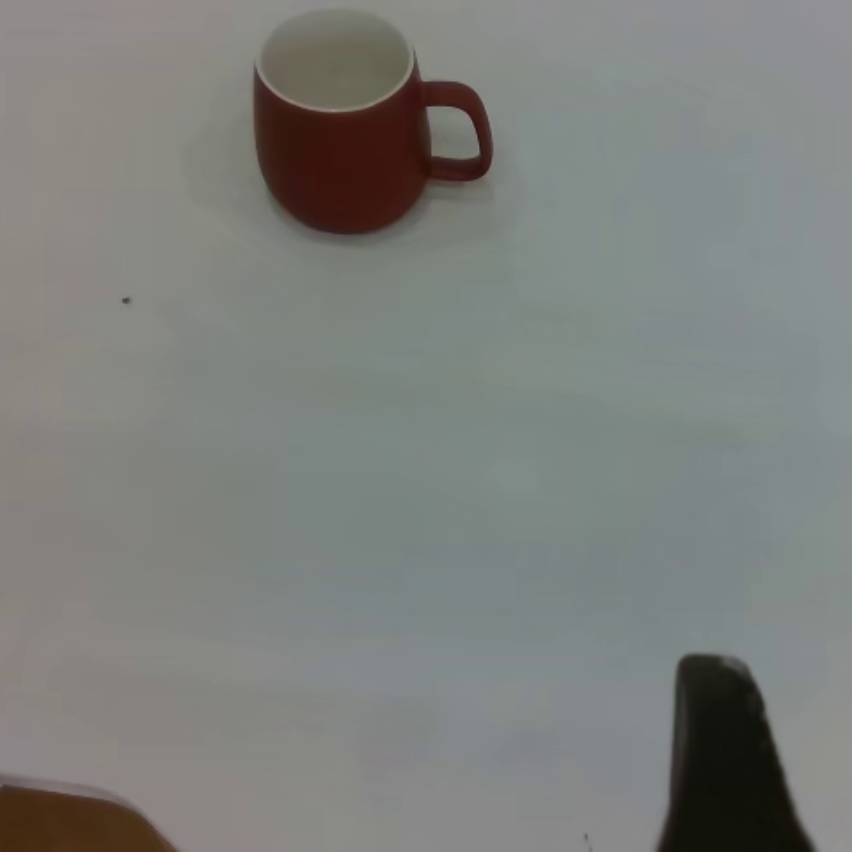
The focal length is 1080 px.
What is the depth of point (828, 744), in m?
0.433
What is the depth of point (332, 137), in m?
0.499
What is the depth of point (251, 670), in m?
0.442
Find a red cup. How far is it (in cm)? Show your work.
Position in the image: (336, 134)
Opposite edges: (259, 165), (421, 79)
Span in the image = √((421 - 259)² + (165 - 79)²) = 183 px
True span ≈ 9.2 cm
Distance from the camera = focal length × true span / span in the image = 1080 × 9.2 / 183 = 54.3 cm
